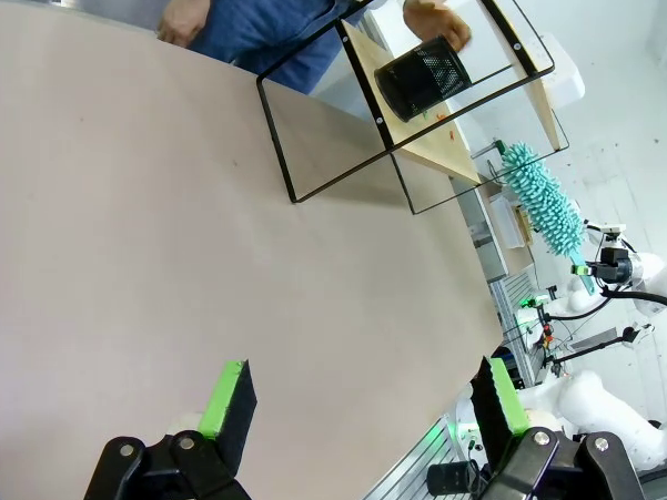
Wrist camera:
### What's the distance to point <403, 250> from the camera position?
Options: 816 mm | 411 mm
816 mm

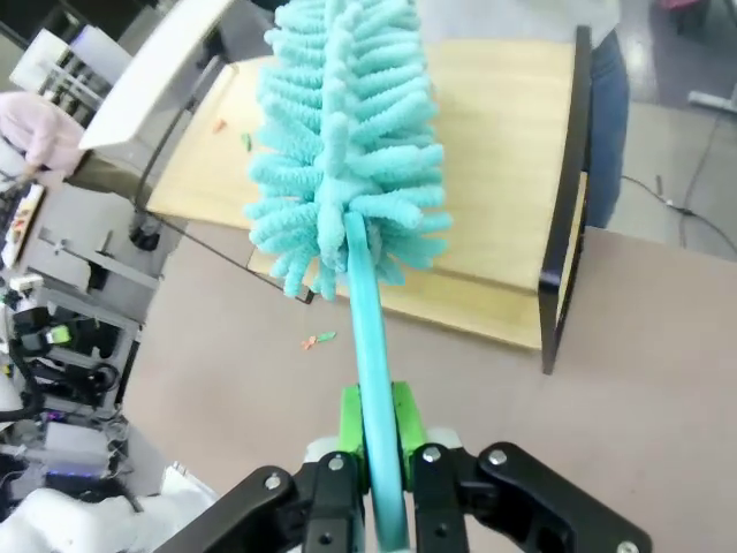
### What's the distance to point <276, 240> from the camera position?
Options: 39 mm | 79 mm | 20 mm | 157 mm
157 mm

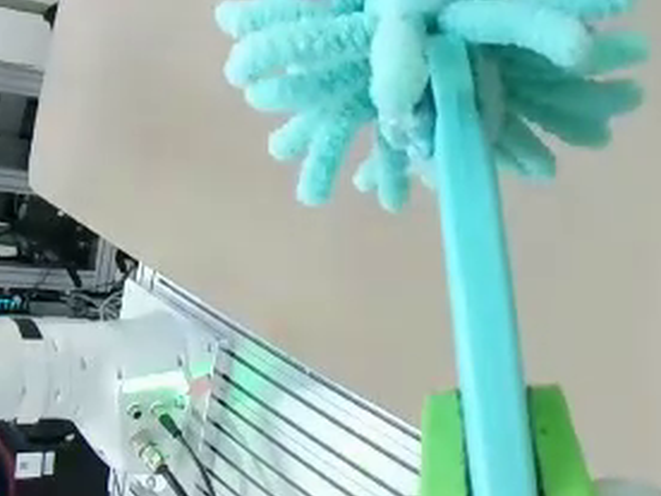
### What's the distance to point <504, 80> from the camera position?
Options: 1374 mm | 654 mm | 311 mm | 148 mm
148 mm

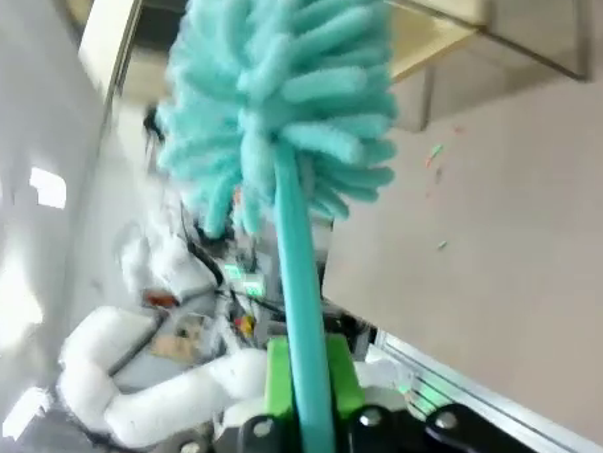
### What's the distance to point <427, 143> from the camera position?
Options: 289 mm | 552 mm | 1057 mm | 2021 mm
1057 mm

